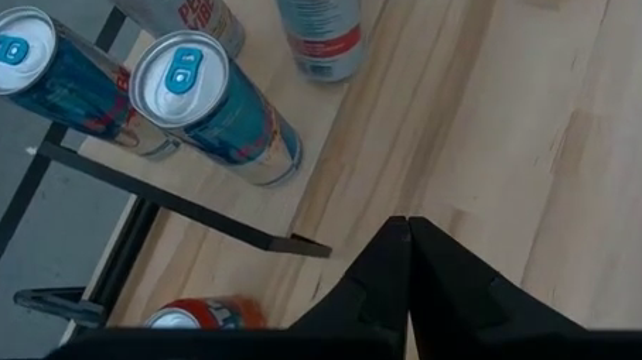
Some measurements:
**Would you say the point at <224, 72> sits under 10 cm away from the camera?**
Nope

